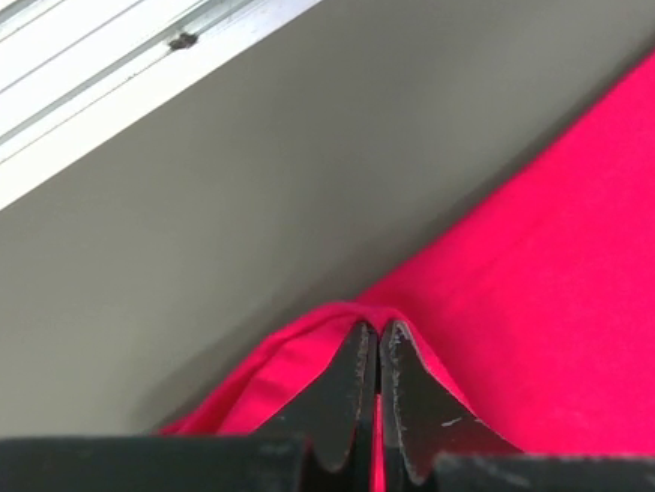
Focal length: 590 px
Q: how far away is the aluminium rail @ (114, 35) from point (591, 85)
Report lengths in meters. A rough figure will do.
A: 0.15 m
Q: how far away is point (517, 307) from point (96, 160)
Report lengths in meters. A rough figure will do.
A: 0.13 m
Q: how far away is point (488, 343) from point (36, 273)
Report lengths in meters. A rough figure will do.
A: 0.14 m
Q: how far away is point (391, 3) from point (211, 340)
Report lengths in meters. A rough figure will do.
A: 0.11 m
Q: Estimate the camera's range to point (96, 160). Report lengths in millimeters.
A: 174 mm
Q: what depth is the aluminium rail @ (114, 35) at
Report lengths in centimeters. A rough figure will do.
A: 18 cm
